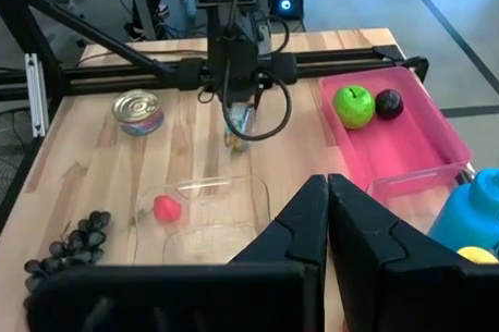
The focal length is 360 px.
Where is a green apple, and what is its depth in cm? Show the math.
Position in the image: (353, 99)
Edges: (345, 86), (364, 124)
Apparent size = sqrt((364 - 345)**2 + (124 - 86)**2) = 42 px
True size ~ 7.8 cm
Depth = focal length * true size / apparent size = 360 * 7.8 / 42 = 66.9 cm
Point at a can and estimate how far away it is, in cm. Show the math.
Position in the image: (138, 114)
Edges: (119, 121), (158, 102)
Apparent size = sqrt((158 - 119)**2 + (121 - 102)**2) = 43 px
True size ~ 7.5 cm
Depth = focal length * true size / apparent size = 360 * 7.5 / 43 = 62.8 cm
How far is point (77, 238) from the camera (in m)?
0.46
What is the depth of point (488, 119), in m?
2.00
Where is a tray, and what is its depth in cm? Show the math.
Position in the image: (402, 146)
Edges: (335, 137), (443, 118)
Apparent size = sqrt((443 - 335)**2 + (137 - 118)**2) = 110 px
True size ~ 19.7 cm
Depth = focal length * true size / apparent size = 360 * 19.7 / 110 = 64.5 cm
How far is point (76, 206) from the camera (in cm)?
55.4
